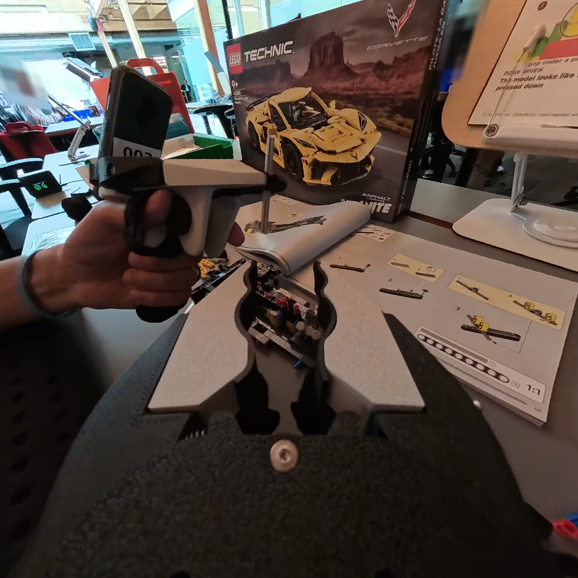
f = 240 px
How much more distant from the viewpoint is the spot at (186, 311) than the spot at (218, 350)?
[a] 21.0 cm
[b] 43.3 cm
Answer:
[a]
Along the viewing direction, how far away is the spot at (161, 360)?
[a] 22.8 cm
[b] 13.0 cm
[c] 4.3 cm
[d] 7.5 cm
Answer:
[d]
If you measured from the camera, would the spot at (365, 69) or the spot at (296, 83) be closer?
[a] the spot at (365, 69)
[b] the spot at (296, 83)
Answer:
[a]
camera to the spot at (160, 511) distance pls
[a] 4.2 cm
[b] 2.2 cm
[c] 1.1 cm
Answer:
[a]
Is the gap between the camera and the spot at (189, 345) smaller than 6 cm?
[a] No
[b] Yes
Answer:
[a]
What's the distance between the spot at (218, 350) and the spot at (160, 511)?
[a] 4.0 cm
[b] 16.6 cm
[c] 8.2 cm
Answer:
[a]
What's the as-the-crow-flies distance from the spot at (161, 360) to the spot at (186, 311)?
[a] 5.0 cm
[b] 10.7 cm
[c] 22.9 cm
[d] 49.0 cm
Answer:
[c]
